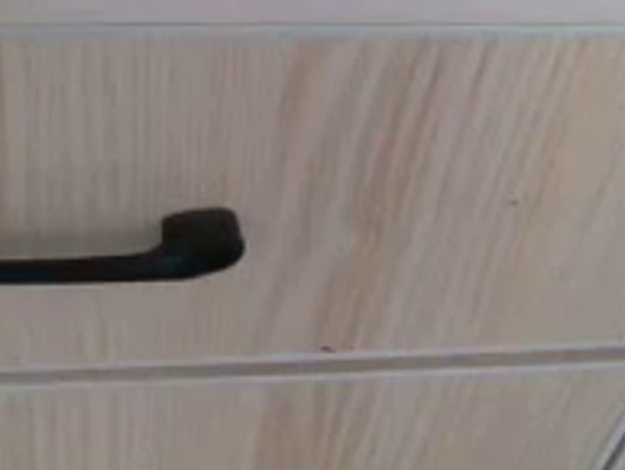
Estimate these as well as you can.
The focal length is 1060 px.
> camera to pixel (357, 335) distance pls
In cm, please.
about 35.7 centimetres
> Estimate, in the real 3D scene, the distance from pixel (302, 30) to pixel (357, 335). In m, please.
about 0.124 metres
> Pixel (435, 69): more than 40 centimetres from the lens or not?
no
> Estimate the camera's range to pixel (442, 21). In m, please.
about 0.274 metres
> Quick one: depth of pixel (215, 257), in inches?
about 11.9 inches
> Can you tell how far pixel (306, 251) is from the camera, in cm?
about 32.4 centimetres
